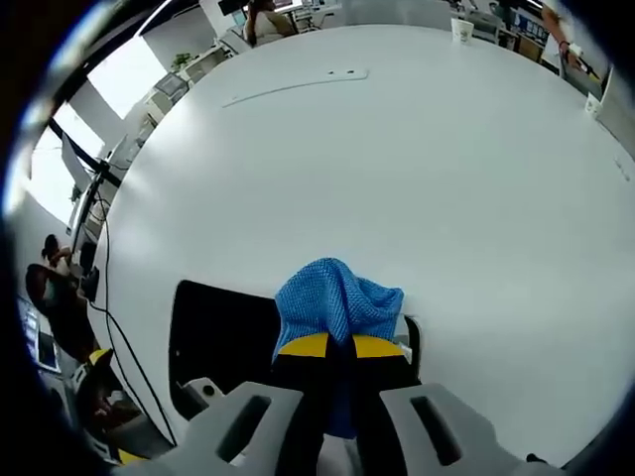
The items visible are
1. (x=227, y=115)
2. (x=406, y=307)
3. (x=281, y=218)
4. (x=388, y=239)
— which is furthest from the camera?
(x=227, y=115)

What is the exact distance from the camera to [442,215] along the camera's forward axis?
0.481 feet

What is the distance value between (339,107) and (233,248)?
205 millimetres

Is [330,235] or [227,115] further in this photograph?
[227,115]

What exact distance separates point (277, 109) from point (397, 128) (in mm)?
173

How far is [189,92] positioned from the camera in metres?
0.483

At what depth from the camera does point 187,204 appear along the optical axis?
22.0cm

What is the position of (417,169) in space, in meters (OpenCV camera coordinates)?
(0.079, -0.064, 0.166)

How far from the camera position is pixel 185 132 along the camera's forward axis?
31.8cm

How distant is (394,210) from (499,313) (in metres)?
0.118

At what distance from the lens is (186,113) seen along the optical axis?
0.376m

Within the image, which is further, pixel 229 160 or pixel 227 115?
pixel 227 115

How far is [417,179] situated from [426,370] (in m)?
0.149

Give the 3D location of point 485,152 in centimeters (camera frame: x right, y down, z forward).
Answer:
(16.5, -9.4, 15.9)

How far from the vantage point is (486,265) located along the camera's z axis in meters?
0.124

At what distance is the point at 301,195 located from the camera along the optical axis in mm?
180

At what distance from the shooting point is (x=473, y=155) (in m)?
0.161

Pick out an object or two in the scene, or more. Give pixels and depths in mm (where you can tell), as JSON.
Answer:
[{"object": "mirror", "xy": [223, 337]}, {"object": "blue cloth", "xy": [336, 297], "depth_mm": 103}]
